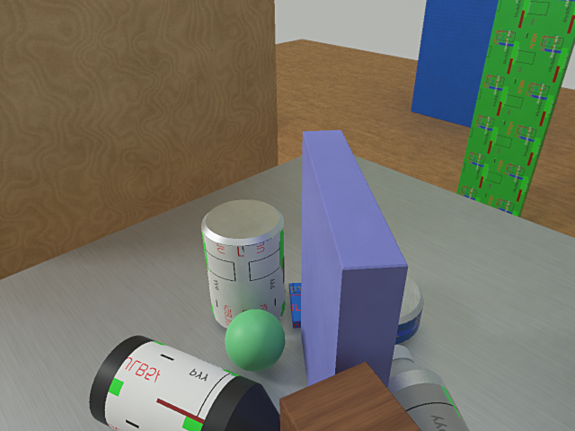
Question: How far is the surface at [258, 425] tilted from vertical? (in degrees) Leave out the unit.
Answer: 55

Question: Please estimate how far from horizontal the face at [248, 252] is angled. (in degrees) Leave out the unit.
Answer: 90

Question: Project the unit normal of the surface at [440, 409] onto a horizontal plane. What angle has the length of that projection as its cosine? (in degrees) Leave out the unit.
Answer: 77

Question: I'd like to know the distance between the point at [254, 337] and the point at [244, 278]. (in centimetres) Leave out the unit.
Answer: 5

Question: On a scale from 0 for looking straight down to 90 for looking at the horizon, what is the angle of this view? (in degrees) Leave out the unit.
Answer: 58

